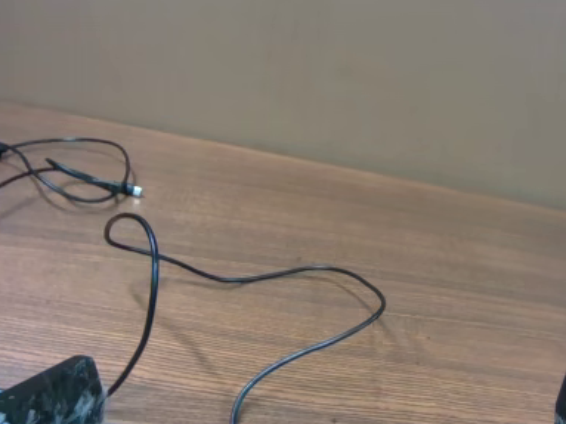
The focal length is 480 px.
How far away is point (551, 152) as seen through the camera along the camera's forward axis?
603mm

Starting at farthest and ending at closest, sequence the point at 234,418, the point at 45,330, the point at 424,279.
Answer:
the point at 424,279 → the point at 45,330 → the point at 234,418

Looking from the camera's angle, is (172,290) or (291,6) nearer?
(172,290)

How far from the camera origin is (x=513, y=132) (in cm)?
59.5

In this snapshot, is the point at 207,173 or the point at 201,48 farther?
the point at 201,48

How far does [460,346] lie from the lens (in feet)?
1.199

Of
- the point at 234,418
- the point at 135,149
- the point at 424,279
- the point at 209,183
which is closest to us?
the point at 234,418

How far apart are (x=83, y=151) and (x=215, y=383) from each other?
0.339m

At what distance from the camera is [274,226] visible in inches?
18.64

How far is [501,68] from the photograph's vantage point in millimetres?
558

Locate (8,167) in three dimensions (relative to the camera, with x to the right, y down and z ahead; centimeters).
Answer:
(-26.1, -4.2, 48.8)

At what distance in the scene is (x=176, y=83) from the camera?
0.606 m

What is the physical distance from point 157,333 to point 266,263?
11.7 centimetres

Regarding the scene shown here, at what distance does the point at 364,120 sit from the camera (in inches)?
23.88

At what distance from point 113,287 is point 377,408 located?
0.208 m

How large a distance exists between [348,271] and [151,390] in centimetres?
20.0

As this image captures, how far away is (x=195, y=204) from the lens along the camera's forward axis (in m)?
0.486

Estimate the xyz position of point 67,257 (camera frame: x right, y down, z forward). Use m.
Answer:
(-0.165, 0.035, 0.387)

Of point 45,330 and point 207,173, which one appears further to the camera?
point 207,173

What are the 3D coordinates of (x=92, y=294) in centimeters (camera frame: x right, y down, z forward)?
(-13.4, 5.9, 35.6)

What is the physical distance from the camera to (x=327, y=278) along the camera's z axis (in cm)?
41.6

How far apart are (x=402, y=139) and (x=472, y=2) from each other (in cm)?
18.0

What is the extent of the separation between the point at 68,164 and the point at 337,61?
1.042 ft
